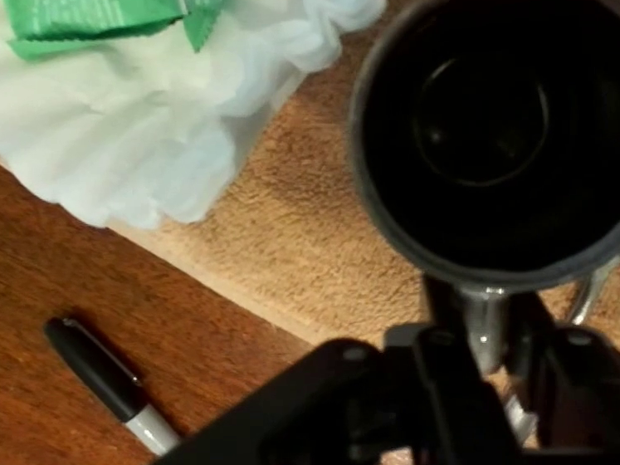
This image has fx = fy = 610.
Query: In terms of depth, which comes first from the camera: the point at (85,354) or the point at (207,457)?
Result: the point at (207,457)
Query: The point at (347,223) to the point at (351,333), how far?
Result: 4.4 cm
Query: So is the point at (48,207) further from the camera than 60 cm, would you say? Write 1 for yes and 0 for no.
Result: 0
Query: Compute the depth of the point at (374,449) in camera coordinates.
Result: 12.1 cm
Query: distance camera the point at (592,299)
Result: 21.6 cm
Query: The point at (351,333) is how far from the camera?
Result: 23.7 cm
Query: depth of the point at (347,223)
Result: 22.7 cm
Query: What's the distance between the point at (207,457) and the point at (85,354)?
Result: 17.3 cm
